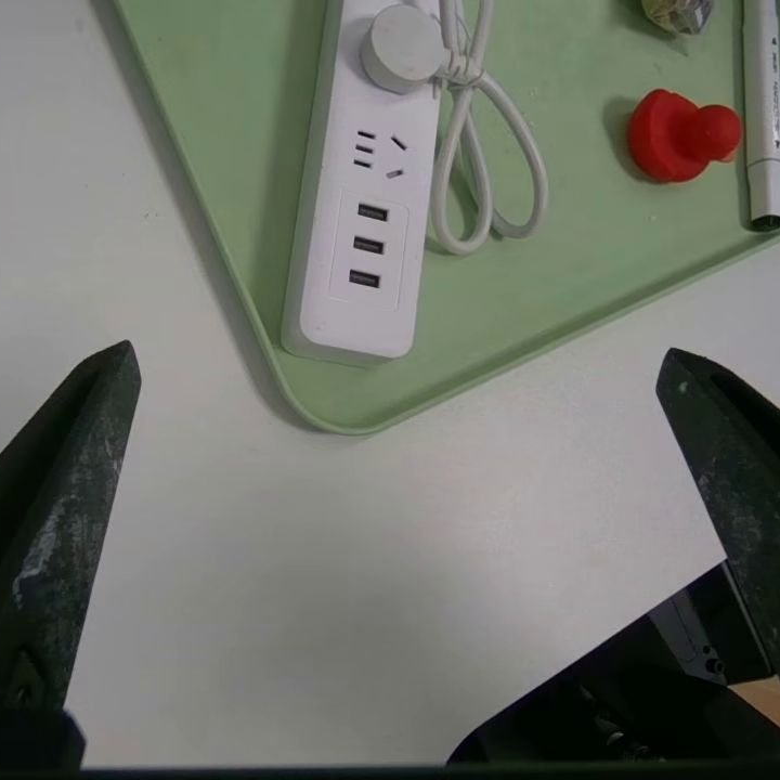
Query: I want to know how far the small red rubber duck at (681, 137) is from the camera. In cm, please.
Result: roughly 34.6 cm
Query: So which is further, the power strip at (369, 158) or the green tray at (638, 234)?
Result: the green tray
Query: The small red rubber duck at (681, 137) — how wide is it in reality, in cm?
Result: roughly 5.2 cm
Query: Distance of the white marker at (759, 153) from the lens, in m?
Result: roughly 0.383 m
